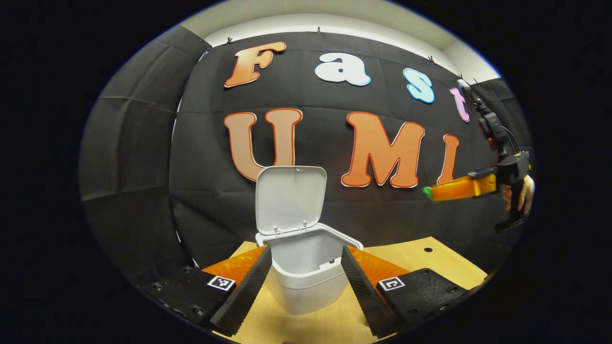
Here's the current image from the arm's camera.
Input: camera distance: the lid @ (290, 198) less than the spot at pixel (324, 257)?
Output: Yes.
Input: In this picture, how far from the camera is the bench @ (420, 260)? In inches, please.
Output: Close to 18 inches.
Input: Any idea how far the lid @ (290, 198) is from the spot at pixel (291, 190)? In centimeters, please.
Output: Around 3 centimeters.
